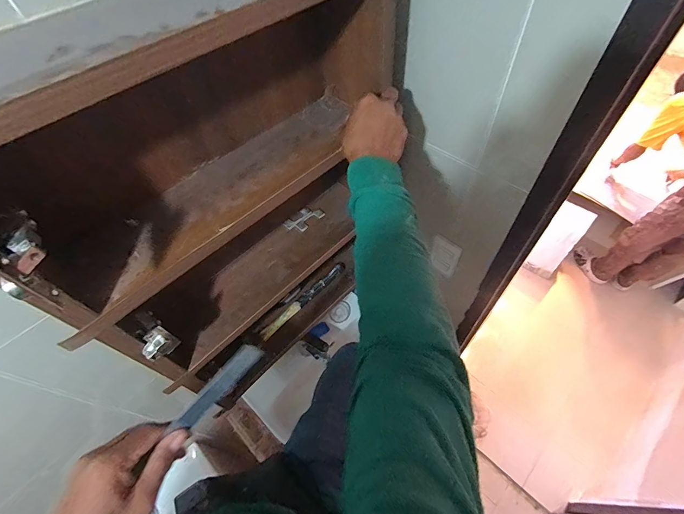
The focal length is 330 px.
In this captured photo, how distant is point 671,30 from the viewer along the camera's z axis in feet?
1.09

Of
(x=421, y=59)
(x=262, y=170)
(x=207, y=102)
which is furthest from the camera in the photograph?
(x=421, y=59)

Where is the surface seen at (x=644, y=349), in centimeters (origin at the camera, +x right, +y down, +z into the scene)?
(146.6, 44.5, 161.5)

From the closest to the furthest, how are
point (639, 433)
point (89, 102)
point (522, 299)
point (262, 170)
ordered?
point (89, 102) → point (262, 170) → point (639, 433) → point (522, 299)

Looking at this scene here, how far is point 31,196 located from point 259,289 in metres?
0.34

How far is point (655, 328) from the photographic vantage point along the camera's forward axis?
165.6cm

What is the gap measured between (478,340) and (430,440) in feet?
6.56

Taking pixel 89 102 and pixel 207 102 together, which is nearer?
pixel 89 102

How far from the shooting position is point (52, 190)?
35.3cm

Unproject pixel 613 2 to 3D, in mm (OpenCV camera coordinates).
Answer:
(268, -251, 325)

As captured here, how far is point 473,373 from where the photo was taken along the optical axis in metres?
1.91

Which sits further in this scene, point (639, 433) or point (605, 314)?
point (605, 314)

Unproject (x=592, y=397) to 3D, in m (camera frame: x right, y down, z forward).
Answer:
(1.183, 0.658, 1.575)

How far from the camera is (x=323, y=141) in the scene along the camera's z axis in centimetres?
50.8

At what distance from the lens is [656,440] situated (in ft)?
4.41

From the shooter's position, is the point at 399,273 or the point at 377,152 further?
the point at 377,152

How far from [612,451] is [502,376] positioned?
0.52m

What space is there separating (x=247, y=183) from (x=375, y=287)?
0.817ft

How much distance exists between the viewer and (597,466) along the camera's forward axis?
1.48 meters

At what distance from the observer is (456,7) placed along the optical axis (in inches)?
19.51

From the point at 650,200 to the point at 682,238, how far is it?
406 millimetres

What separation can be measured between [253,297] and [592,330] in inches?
75.22

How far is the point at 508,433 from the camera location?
1.60 meters
